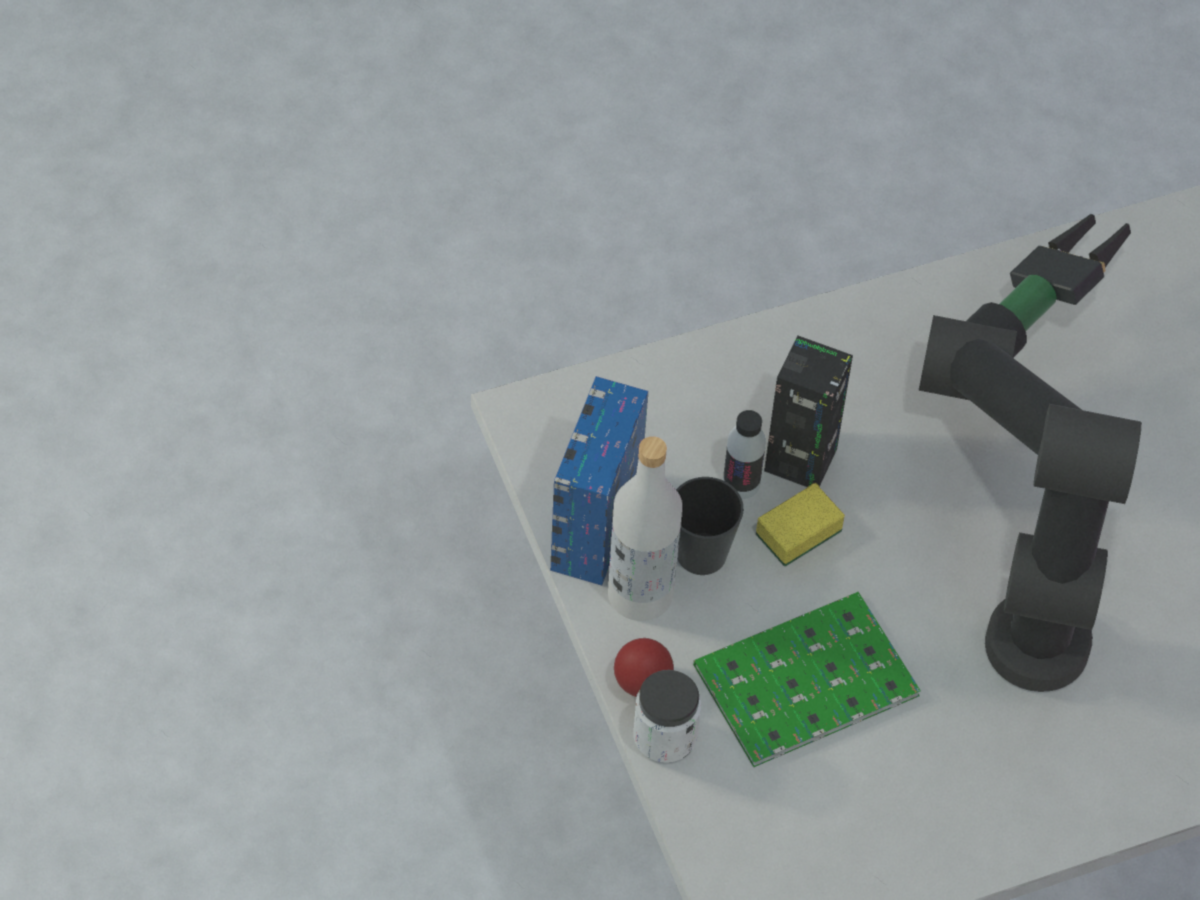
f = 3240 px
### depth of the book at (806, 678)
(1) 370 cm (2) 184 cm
1

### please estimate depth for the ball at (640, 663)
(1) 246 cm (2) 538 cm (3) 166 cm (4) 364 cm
4

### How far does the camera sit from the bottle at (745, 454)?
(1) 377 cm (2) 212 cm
1

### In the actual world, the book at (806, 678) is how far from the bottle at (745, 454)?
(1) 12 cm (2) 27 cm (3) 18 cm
2

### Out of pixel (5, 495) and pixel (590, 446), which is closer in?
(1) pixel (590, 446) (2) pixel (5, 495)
1

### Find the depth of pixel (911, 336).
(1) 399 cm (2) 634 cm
1

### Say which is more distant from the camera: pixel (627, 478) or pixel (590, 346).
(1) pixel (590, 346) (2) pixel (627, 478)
1

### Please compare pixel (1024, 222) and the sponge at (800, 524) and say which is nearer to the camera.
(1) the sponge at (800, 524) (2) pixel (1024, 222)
1

